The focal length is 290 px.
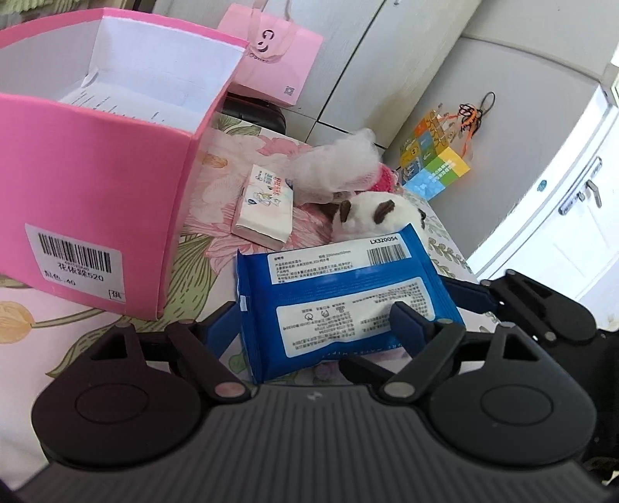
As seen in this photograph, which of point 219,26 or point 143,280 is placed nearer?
point 143,280

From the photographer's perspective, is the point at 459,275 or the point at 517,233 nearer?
the point at 459,275

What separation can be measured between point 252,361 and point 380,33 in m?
1.08

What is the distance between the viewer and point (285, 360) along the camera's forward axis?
13.7 centimetres

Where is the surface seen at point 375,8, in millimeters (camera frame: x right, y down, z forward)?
(216, -799, 744)

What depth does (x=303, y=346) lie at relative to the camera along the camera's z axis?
140 mm

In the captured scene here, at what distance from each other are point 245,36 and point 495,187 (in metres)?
0.84

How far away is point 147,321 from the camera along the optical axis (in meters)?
0.13

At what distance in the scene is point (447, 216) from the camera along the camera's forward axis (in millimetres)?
818

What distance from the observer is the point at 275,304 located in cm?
15.1

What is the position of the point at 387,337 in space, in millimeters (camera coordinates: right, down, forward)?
(40, 53, 145)

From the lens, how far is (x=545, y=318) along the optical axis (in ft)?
0.42

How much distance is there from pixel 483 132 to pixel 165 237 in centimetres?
93.3

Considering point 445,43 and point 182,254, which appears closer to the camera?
point 182,254

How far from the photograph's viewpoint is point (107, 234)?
85 millimetres

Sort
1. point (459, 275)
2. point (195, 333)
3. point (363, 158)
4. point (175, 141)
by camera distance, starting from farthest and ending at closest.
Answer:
point (459, 275) > point (363, 158) > point (195, 333) > point (175, 141)

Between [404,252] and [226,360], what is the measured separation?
0.13m

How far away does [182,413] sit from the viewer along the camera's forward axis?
1.92 inches

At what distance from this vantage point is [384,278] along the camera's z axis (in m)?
0.17

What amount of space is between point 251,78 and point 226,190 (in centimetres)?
65.6

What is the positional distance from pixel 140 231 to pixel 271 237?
0.417 ft

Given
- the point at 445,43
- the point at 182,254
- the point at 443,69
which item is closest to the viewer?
the point at 182,254

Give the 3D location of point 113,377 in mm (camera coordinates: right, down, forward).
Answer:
(-50, 35, 54)
